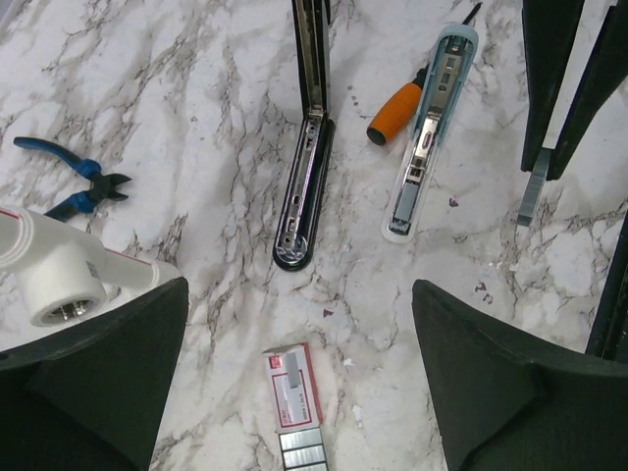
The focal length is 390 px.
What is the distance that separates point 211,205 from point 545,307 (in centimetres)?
31.8

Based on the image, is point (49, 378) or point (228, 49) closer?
point (49, 378)

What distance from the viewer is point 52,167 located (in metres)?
0.416

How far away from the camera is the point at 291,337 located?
0.347 metres

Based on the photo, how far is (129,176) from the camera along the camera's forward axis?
1.320 ft

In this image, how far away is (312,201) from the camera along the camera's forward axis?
35.9cm

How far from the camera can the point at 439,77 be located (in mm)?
291

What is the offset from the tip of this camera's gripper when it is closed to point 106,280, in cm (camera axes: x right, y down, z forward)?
(-13.9, 0.9, 11.5)

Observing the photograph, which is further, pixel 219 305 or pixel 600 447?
pixel 219 305

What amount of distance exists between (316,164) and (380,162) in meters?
0.062

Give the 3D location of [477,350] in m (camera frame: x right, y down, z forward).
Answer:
(0.038, 0.026, 0.090)

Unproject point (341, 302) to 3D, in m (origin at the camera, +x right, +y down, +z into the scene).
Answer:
(0.022, 0.056, 0.347)

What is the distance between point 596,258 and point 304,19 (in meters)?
0.309

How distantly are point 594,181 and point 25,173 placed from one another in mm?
577

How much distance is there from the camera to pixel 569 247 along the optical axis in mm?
332

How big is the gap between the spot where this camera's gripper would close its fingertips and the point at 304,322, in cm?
20.6

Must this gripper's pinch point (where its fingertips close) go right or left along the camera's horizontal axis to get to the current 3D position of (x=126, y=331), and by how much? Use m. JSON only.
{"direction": "left", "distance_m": 0.043}

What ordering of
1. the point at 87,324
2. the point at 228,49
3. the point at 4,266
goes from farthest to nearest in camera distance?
the point at 228,49, the point at 4,266, the point at 87,324

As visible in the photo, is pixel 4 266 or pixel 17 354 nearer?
pixel 17 354

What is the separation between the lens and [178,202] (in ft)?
1.274

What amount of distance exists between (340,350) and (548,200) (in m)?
0.229

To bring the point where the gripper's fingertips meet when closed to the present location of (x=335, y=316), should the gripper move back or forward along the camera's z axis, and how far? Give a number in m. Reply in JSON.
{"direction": "forward", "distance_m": 0.196}

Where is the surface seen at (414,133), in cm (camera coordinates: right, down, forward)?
(8.6, -9.4, 34.0)

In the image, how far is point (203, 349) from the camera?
0.355 metres

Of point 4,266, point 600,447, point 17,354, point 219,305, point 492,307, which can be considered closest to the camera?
point 600,447

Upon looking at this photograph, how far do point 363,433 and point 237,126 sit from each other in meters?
0.315

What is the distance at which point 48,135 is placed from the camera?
0.426m
